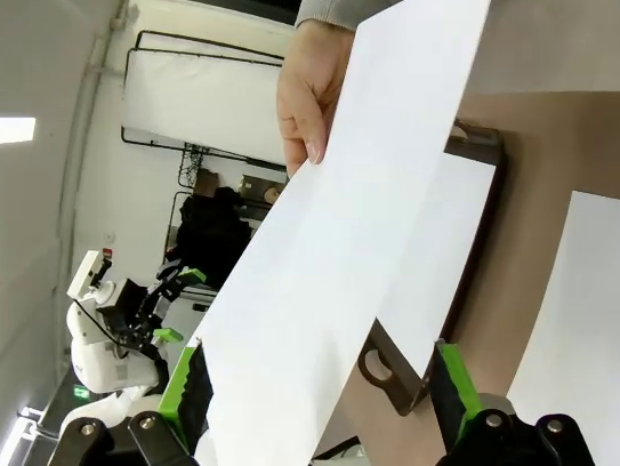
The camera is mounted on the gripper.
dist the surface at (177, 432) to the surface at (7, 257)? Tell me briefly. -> The distance from the surface at (177, 432) to the surface at (7, 257) is 11.0 ft.
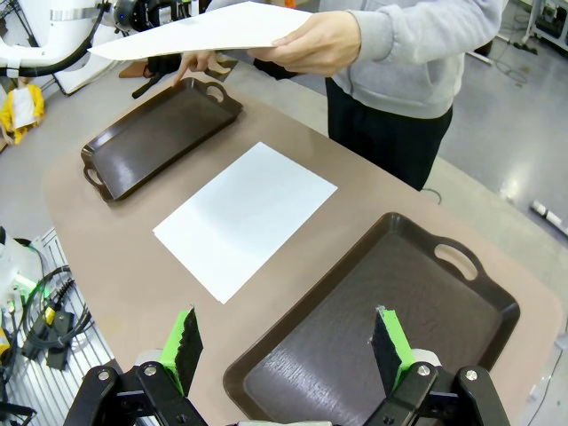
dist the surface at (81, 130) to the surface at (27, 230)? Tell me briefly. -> The distance from the surface at (81, 130) to the surface at (27, 230) is 3.6 ft.
